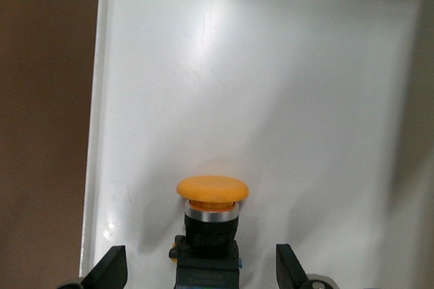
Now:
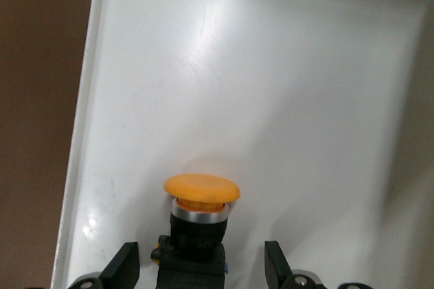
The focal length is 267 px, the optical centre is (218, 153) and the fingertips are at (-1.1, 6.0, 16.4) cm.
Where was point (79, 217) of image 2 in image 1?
[99, 223]
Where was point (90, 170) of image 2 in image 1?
[106, 178]
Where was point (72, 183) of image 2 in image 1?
[91, 191]
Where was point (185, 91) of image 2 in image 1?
[190, 97]
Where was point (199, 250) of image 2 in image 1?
[214, 247]
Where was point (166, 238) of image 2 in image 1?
[182, 238]
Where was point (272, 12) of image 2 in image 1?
[269, 14]
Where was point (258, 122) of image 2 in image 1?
[262, 121]
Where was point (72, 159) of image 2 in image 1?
[89, 169]
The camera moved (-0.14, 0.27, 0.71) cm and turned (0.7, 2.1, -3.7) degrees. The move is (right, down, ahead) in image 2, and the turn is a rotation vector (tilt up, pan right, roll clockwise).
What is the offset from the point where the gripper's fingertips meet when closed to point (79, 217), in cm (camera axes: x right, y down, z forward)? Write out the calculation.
Same point in image 1: (99, 223)
Lens distortion: small
Without the rotation = (99, 223) rotated by (-0.7, -2.1, 3.7) degrees = (82, 219)
Shift in x = 82 − 79 = 3 px, too small to triangulate
Estimated depth ≈ 15.4 cm
Right of the camera = (x − centre x) × depth / focal length = (79 − 218) × 15.4 / 267 = -8.0 cm
Down from the camera = (y − centre y) × depth / focal length = (217 − 153) × 15.4 / 267 = 3.7 cm
Offset = (right, down, depth) − fingertips = (-8.0, 3.7, 15.4) − (-1.1, 6.0, 16.4) = (-6.9, -2.3, -1.0) cm
Between the fingers? no
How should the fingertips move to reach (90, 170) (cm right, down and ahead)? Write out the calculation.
Same point in image 1: (106, 178)
Lens distortion: small
Without the rotation = (106, 178) rotated by (-0.7, -2.1, 3.7) degrees = (93, 174)
Shift in y = 174 − 170 = 4 px, too small to triangulate
Estimated depth ≈ 15.3 cm
Right of the camera = (x − centre x) × depth / focal length = (90 − 218) × 15.3 / 267 = -7.3 cm
Down from the camera = (y − centre y) × depth / focal length = (170 − 153) × 15.3 / 267 = 1.0 cm
Offset = (right, down, depth) − fingertips = (-7.3, 1.0, 15.3) − (-1.1, 6.0, 16.4) = (-6.2, -5.0, -1.1) cm
Between the fingers? no
